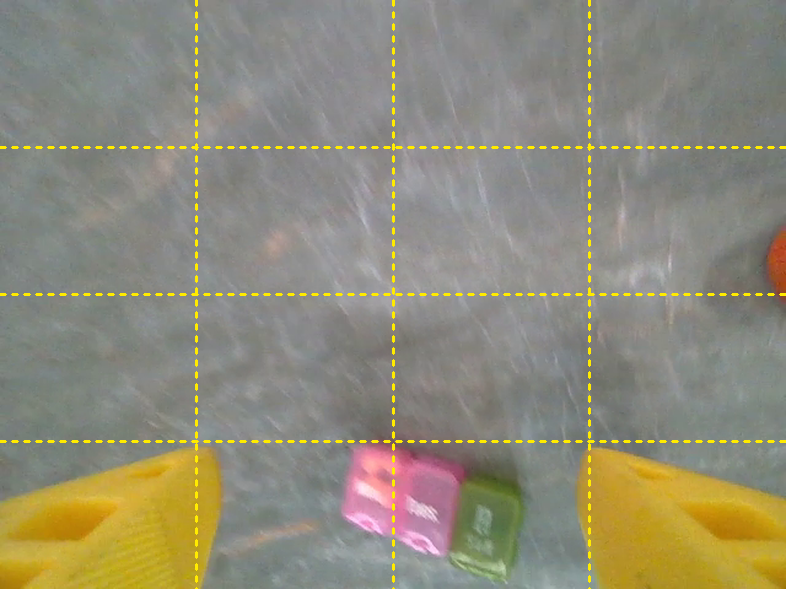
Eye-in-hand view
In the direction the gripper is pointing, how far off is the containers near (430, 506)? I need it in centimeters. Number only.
9.4

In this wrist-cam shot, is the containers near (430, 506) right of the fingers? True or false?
True.

